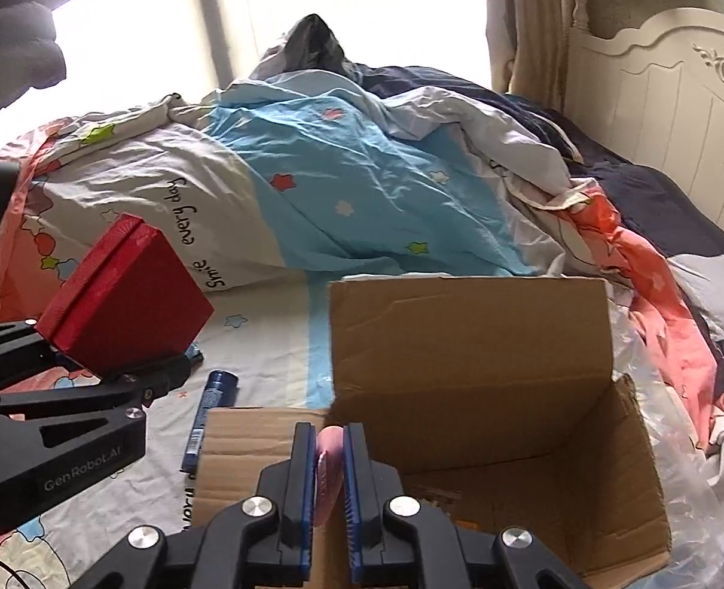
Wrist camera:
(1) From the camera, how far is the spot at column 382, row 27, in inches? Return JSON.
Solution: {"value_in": 40.6}
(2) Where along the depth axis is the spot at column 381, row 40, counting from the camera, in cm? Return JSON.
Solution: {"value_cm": 105.6}
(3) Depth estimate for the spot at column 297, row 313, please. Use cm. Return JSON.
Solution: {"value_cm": 53.7}
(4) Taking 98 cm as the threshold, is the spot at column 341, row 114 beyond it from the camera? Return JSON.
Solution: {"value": false}
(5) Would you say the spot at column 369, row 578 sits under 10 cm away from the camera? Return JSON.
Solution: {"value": true}
